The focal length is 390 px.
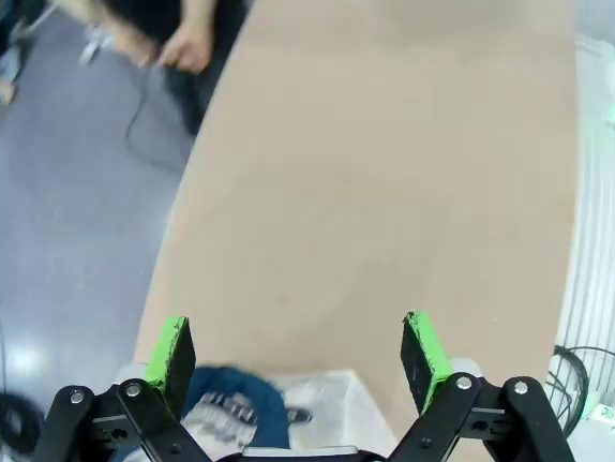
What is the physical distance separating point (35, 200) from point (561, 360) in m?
2.03

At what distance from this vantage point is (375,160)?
0.53m

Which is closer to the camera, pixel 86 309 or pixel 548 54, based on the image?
pixel 548 54

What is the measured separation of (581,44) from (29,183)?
2192 millimetres

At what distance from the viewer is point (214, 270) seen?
0.53m

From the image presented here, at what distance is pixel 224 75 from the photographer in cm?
57.1

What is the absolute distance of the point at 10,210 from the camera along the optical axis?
4.990 feet

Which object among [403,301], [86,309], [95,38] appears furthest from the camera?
[95,38]

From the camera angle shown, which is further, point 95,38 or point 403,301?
point 95,38

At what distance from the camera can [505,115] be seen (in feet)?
1.75

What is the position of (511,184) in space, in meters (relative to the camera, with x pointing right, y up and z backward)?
(0.300, 0.068, -0.516)

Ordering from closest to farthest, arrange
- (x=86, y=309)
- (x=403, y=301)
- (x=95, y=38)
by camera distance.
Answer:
(x=403, y=301)
(x=86, y=309)
(x=95, y=38)

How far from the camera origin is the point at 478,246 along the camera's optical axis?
50.7cm

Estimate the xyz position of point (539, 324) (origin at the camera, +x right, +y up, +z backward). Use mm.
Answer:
(335, -136, -482)

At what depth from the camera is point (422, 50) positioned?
55.5 centimetres

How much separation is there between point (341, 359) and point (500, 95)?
1.531 ft

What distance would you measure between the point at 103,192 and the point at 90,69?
2.234ft

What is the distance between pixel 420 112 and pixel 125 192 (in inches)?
52.03

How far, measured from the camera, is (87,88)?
5.207ft

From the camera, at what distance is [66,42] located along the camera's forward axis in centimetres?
165.1

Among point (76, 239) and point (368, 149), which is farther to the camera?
point (76, 239)

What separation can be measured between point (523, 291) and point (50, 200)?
181.4 centimetres

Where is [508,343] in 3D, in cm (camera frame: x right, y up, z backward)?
(28.3, -16.0, -48.2)
